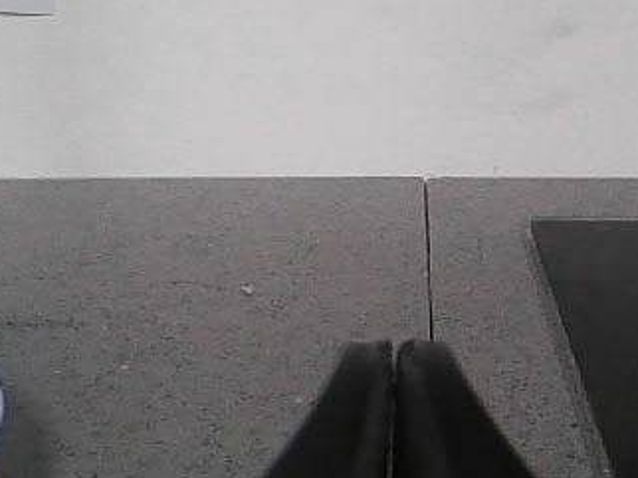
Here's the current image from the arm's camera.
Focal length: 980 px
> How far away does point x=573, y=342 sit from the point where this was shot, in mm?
417 millimetres
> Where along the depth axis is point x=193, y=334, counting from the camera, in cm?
43.3 centimetres
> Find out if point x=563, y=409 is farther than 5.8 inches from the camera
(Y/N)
Y
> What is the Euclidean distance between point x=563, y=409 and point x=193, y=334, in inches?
6.4 inches
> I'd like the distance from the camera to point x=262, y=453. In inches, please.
13.4 inches
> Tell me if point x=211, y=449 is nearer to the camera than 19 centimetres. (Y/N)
N
